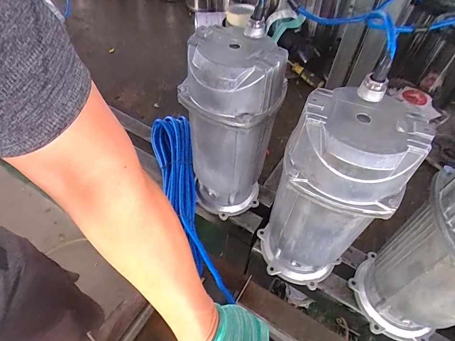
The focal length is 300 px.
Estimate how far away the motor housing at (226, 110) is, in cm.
46.6
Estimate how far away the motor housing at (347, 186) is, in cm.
39.8
